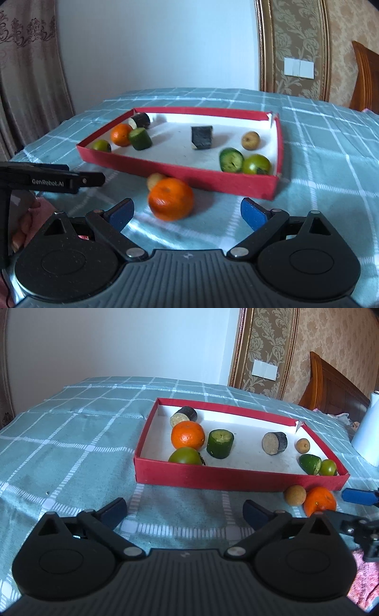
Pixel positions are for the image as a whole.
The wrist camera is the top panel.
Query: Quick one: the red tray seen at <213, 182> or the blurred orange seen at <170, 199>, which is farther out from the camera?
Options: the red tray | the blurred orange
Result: the red tray
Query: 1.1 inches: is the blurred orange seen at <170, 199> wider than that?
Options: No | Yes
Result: Yes
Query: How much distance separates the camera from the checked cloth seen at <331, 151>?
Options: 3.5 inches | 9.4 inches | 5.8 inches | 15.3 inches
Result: 9.4 inches
